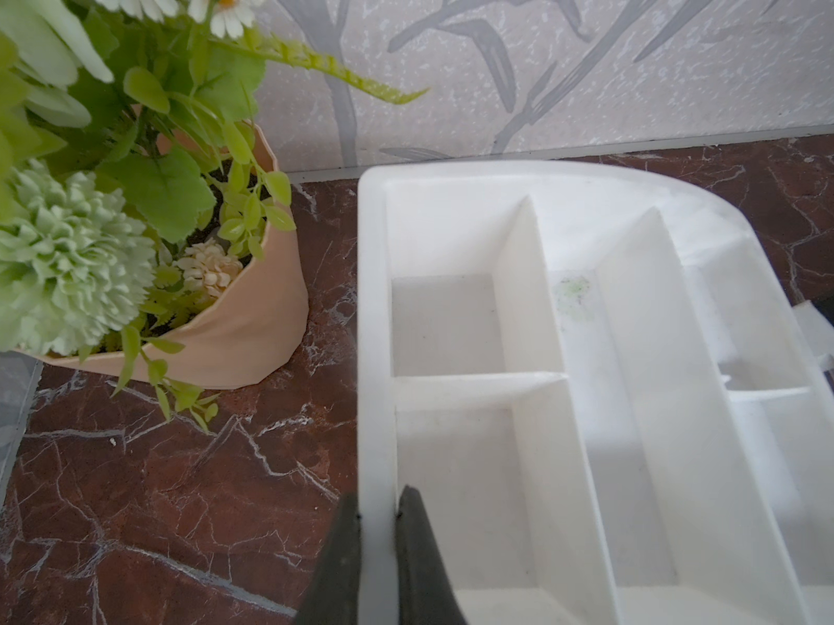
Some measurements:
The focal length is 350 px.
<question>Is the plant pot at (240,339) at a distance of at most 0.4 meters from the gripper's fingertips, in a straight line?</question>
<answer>yep</answer>
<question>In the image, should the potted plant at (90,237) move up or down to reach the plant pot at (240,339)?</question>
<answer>down</answer>
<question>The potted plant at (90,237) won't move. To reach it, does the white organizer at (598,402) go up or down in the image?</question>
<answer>up</answer>
